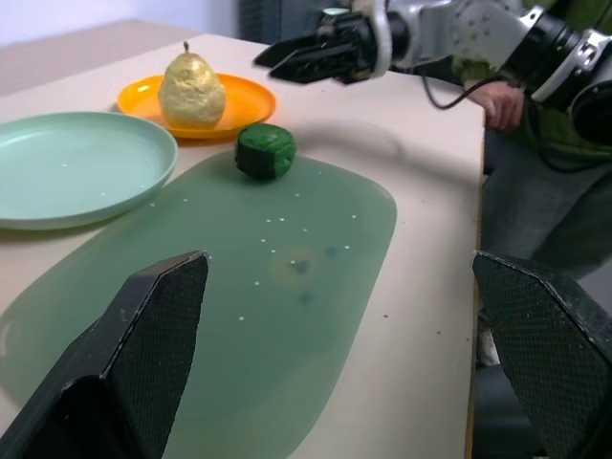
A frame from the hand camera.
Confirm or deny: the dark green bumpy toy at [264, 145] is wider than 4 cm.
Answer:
yes
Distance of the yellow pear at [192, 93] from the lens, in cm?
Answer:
39
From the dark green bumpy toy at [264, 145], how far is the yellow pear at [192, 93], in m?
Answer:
0.12
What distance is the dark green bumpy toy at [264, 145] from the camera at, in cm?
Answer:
34
